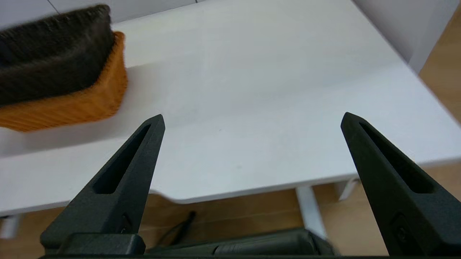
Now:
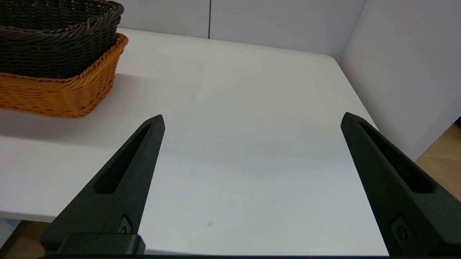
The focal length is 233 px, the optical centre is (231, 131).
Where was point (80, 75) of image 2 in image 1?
[98, 81]
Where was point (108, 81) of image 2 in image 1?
[123, 78]
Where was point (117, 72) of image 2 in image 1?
[128, 66]
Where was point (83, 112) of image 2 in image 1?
[113, 110]
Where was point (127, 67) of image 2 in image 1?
[136, 59]
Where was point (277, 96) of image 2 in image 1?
[275, 40]
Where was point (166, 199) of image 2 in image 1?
[201, 159]
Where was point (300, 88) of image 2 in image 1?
[297, 23]
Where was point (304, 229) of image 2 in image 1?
[320, 152]
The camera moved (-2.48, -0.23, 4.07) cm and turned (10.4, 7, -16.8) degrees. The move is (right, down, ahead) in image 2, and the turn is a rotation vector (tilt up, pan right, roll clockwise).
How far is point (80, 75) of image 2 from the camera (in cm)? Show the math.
Match in image 1: (98, 81)
Lens distortion: small
With the camera's turn undone = (98, 81) rotated by (-10.4, -7, 16.8) degrees = (79, 80)
Parallax in y = 80 - 75 = 5 px, too small to triangulate
Estimated depth ≈ 33.6 cm
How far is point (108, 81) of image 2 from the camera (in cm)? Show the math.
Match in image 1: (123, 78)
Lens distortion: small
With the camera's turn undone = (123, 78) rotated by (-10.4, -7, 16.8) degrees = (106, 85)
Parallax in y = 85 - 81 = 4 px, too small to triangulate
Estimated depth ≈ 41.6 cm
